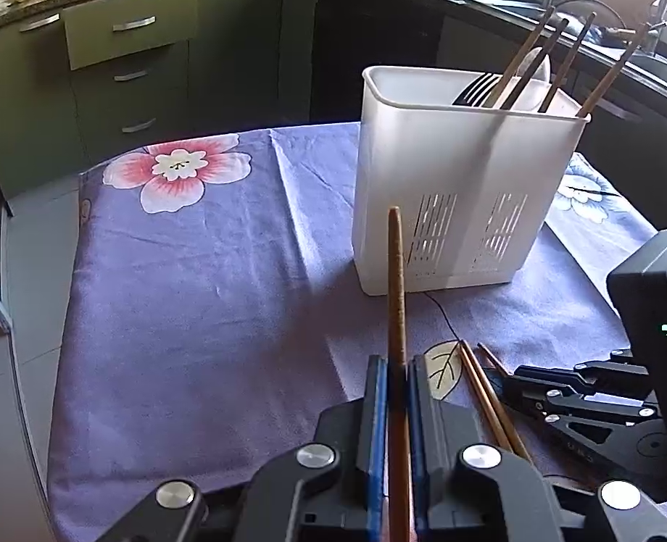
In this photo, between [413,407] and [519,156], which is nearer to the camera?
[413,407]

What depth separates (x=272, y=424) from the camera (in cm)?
25.9

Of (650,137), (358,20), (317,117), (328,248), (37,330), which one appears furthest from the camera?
(317,117)

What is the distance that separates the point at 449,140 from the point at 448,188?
0.037 metres

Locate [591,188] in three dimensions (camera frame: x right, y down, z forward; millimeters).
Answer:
(315, -102, 475)

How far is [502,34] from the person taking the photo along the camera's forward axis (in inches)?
33.66

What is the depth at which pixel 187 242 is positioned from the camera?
37.3 centimetres

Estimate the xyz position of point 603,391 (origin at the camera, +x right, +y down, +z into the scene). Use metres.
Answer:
(0.165, 0.077, 0.233)

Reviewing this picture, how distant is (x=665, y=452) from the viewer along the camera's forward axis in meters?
0.139

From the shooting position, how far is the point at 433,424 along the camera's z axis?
91 millimetres

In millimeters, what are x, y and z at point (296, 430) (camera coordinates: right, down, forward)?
(-24, 96, 257)

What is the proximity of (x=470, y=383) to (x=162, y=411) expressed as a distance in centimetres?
20.4

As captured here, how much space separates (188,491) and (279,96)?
2008 mm

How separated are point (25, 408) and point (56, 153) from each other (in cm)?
99.3

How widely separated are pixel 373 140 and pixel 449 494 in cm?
21.2

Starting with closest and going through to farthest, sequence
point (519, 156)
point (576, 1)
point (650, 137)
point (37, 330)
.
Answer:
1. point (519, 156)
2. point (650, 137)
3. point (576, 1)
4. point (37, 330)

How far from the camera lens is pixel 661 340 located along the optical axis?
13.6 cm

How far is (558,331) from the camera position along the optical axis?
317 mm

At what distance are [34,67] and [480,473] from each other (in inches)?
68.10

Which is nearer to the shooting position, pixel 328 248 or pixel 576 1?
pixel 328 248

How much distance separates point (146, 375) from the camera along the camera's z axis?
10.96 inches

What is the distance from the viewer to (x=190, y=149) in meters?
0.484

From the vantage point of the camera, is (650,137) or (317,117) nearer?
(650,137)
